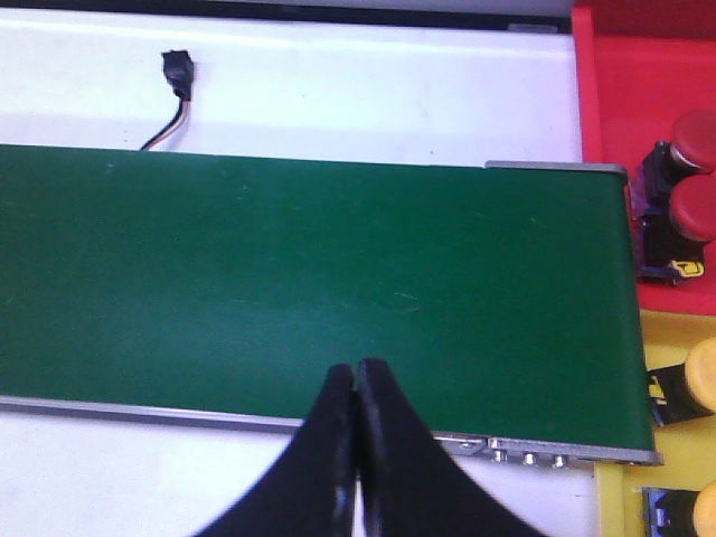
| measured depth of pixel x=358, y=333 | 11 inches |
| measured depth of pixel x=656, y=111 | 16 inches |
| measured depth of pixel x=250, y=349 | 11 inches |
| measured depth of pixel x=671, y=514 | 11 inches |
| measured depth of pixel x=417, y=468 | 3 inches |
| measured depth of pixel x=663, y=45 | 17 inches |
